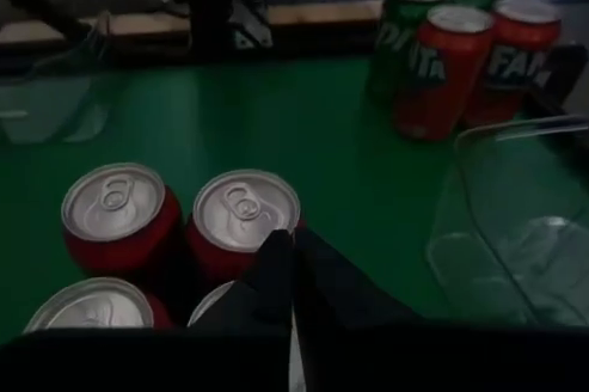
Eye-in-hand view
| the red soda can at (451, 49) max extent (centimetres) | 12.4 |
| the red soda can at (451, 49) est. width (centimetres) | 6.0 |
